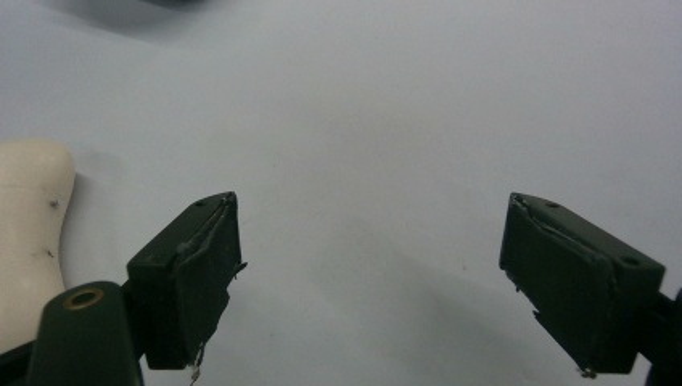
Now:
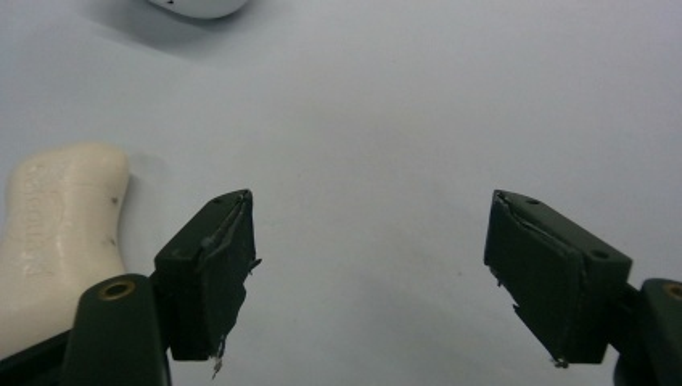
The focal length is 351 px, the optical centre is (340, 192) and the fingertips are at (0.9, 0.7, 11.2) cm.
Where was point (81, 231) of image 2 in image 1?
[10, 241]
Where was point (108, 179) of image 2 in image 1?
[45, 180]
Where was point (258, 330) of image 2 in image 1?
[233, 336]
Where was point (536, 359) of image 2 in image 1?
[560, 367]
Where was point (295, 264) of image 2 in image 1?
[273, 266]
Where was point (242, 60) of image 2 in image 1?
[211, 41]
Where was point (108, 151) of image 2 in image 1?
[48, 148]
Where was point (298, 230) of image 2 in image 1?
[276, 230]
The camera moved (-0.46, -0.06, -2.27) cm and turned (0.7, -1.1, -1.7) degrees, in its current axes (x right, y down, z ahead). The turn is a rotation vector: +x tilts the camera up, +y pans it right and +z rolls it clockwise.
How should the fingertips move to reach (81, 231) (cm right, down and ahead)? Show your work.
In image 1: (10, 241)
Lens distortion: small
Corrected for the turn = (10, 241) rotated by (-0.7, 1.1, 1.7) degrees = (21, 235)
Parallax in x = 21 − 81 = -60 px
Pixels from centre = 21 − 340 = -319 px
Depth = (focal length × move right − pixels from centre × move ahead) / parallax = (351 × (-0.46) − (-319) × (-2.27)) / (-60) = (-161.46 − 724.13) / (-60) = -885.59 / (-60) = 14.8 cm
Right of the camera = (x − centre x) × depth / focal length = (81 − 340) × 14.8 / 351 = -10.9 cm
Down from the camera = (y − centre y) × depth / focal length = (231 − 192) × 14.8 / 351 = 1.6 cm
From the fingertips = (right, down, depth) − fingertips = (-10.9, 1.6, 14.8) − (0.9, 0.7, 11.2) = (-11.8, 0.9, 3.6) cm
Would the fingertips close on that exact spot? no
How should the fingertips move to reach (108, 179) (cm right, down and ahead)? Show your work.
In image 1: (45, 180)
Lens distortion: small
Corrected for the turn = (45, 180) rotated by (-0.7, 1.1, 1.7) degrees = (57, 176)
Parallax in x = 57 − 108 = -51 px
Pixels from centre = 57 − 340 = -283 px
Depth = (focal length × move right − pixels from centre × move ahead) / parallax = (351 × (-0.46) − (-283) × (-2.27)) / (-51) = (-161.46 − 642.41) / (-51) = -803.87 / (-51) = 15.8 cm
Right of the camera = (x − centre x) × depth / focal length = (108 − 340) × 15.8 / 351 = -10.4 cm
Down from the camera = (y − centre y) × depth / focal length = (179 − 192) × 15.8 / 351 = -0.6 cm
From the fingertips = (right, down, depth) − fingertips = (-10.4, -0.6, 15.8) − (0.9, 0.7, 11.2) = (-11.3, -1.3, 4.6) cm
Would the fingertips close on that exact spot? no
